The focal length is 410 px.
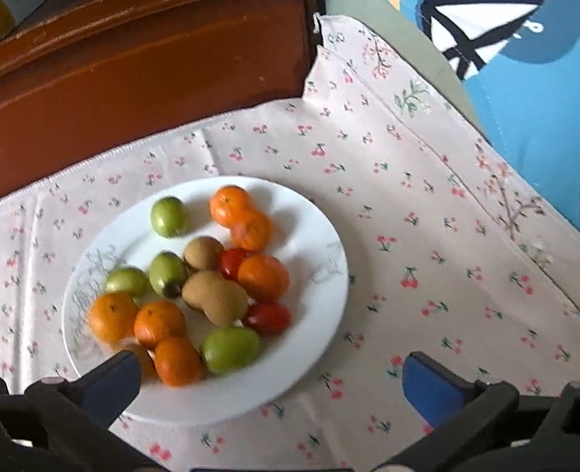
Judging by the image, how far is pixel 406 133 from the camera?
1.017 ft

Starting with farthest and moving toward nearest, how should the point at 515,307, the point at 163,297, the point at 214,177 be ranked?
the point at 214,177, the point at 163,297, the point at 515,307

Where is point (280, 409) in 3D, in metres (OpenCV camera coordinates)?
(-0.005, 0.100, 0.227)

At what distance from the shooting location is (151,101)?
39.1 cm

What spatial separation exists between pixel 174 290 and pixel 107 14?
0.244 meters

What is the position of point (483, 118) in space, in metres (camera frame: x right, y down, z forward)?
(0.113, -0.070, 0.219)

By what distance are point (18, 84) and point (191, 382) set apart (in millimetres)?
319

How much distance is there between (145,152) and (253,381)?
27.6 cm

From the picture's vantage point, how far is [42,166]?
390mm

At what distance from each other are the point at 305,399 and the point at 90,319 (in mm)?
149

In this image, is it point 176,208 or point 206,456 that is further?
point 176,208

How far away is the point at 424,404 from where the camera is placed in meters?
0.109

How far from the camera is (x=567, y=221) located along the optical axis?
7.50 inches

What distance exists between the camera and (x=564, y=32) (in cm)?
14.6

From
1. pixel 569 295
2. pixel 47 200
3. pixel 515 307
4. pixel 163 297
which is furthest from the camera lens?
pixel 47 200

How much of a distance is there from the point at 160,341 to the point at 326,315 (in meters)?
0.102

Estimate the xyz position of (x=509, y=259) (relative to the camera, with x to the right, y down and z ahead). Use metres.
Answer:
(0.140, 0.013, 0.239)

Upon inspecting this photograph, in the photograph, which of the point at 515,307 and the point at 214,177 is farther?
the point at 214,177

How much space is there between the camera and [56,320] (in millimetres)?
283

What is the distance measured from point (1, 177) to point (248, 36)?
0.303 m

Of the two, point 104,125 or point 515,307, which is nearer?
point 515,307

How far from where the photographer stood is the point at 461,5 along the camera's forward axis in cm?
20.5

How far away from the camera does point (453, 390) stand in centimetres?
9.3
